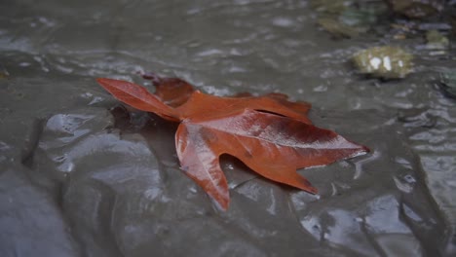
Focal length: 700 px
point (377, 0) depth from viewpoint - 0.639 m.
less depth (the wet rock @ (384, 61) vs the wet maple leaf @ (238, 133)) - The wet maple leaf.
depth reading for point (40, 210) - 0.340 m.
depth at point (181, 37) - 0.567 m.
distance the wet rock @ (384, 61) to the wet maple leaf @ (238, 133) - 0.195 m.
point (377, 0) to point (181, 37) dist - 0.193 m.
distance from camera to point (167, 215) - 0.350 m.
